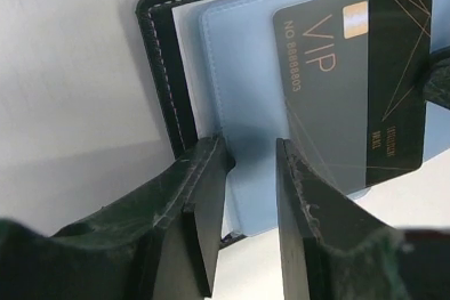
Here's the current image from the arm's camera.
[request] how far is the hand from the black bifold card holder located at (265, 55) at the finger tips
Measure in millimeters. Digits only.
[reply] 31
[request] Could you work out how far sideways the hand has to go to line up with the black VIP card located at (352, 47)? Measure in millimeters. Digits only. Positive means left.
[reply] -34
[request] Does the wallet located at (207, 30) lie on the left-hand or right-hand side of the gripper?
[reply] left
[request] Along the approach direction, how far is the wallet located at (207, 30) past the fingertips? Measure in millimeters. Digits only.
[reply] 12
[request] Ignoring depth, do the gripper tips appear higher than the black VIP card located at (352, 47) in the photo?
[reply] no
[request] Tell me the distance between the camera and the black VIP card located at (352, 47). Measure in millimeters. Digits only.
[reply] 148
